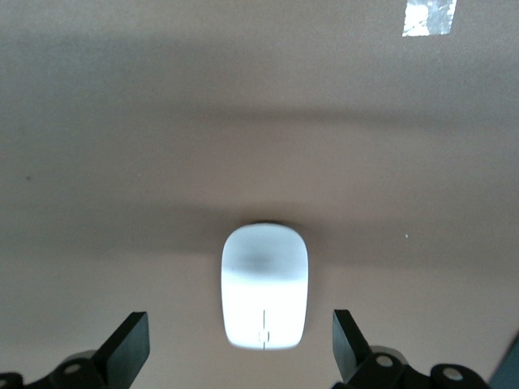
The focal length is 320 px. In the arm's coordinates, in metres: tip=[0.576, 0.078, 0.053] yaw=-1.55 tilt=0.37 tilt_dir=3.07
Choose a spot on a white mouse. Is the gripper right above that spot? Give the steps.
White mouse: pixel (265, 255)
Going straight down, the gripper lands at: (248, 262)
Gap right in the picture: about 0.011 m
Gap up in the picture: about 0.004 m
Picture right, in the arm's axes = (cos(yaw), sin(yaw)) = (cos(-1.55), sin(-1.55)) = (0.021, -1.000)
Picture up, in the arm's axes = (-sin(yaw), cos(yaw)) = (1.000, 0.021)
Move = gap right * picture right + gap up * picture up = 0.011 * (0.021, -1.000) + 0.004 * (1.000, 0.021) = (0.004, -0.011) m
New position = tip + move = (0.576, 0.078) + (0.004, -0.011) = (0.580, 0.067) m
Length of the move = sqrt(0.004^2 + (-0.011)^2) = 0.012 m
Lined up (within 0.02 m)? 0.012 < 0.02, so yes
